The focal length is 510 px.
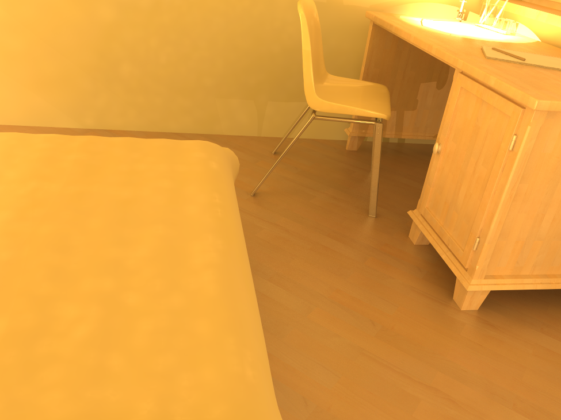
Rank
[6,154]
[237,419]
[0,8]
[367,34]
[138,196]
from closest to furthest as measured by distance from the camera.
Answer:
[237,419], [138,196], [6,154], [0,8], [367,34]

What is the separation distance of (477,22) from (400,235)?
1.21 m

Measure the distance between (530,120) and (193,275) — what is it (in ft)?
3.24

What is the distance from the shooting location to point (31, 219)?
3.57 ft

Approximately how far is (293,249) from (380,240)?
0.37m

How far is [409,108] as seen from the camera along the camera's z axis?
8.94 feet

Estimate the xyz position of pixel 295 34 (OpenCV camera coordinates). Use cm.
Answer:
(8, -89, 259)

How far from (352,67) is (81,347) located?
89.8 inches

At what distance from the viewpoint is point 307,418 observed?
1.24m

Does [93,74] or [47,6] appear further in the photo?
[93,74]

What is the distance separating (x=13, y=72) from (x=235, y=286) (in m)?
2.07

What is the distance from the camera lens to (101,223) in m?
1.11

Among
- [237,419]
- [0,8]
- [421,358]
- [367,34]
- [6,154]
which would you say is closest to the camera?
[237,419]

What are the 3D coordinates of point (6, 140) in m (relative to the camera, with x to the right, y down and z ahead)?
(-0.76, -0.19, 1.41)

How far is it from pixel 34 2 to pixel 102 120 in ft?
2.00

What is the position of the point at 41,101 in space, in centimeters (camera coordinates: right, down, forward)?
(-119, -54, 254)

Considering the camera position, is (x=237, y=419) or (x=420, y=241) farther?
(x=420, y=241)

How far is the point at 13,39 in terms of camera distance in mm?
2384

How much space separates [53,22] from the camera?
2376 millimetres

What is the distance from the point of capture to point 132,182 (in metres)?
1.29

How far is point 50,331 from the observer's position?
817mm

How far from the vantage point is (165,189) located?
127 cm

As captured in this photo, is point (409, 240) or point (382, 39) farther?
point (382, 39)
